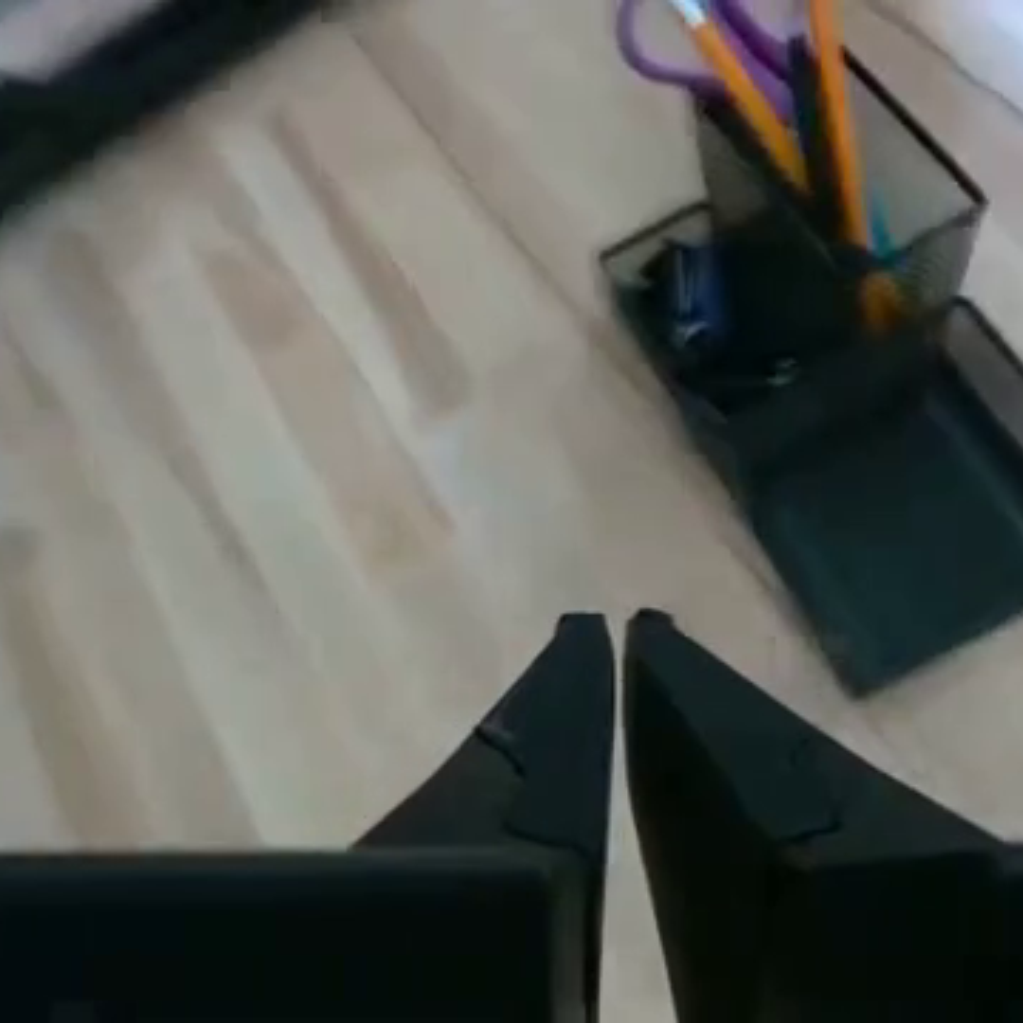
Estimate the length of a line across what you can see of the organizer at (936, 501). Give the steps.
Actual size ≈ 21.2 cm
Edges: (714, 106), (1011, 614)
Size in pixels = √((1011 - 714)² + (614 - 106)²) = 588 px
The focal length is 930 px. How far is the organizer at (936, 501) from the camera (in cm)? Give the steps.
Depth = focal length · actual size / size in pixels = 930 · 21.2 / 588 = 33.5 cm
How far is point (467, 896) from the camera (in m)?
0.035
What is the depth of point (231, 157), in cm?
50.4
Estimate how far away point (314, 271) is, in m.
0.463
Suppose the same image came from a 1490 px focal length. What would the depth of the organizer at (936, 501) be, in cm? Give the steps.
Depth = focal length · actual size / size in pixels = 1490 · 21.2 / 588 = 53.7 cm
